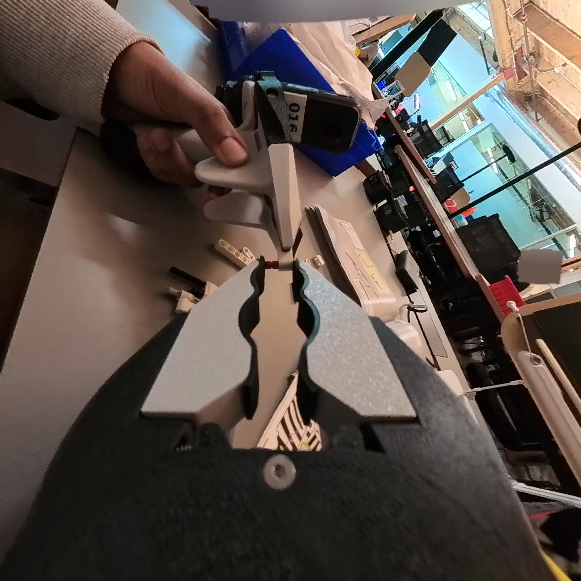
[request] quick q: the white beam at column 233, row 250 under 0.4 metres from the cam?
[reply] Yep.
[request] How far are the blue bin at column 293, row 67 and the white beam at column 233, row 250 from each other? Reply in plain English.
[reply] distance from the blue bin at column 293, row 67 to the white beam at column 233, row 250 is roughly 289 millimetres
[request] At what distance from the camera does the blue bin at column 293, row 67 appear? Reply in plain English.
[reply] The distance from the camera to the blue bin at column 293, row 67 is 350 millimetres.
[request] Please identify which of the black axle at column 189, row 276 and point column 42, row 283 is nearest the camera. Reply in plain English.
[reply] Out of the black axle at column 189, row 276 and point column 42, row 283, closest to the camera is point column 42, row 283.
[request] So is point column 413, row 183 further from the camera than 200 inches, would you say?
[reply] Nope.
